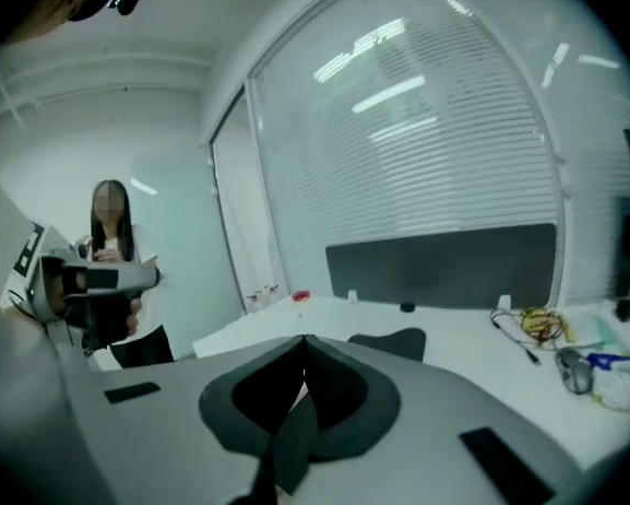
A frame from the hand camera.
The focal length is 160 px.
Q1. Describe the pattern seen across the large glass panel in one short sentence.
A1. It has thin horizontal stripes, like those of window blinds.

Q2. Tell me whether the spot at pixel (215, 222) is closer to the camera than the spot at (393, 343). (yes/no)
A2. No.

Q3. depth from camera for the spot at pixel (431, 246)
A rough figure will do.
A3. 44 centimeters.

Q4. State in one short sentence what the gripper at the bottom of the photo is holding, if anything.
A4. The gripper doesn't appear to be holding anything.

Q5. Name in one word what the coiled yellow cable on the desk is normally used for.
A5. Connecting

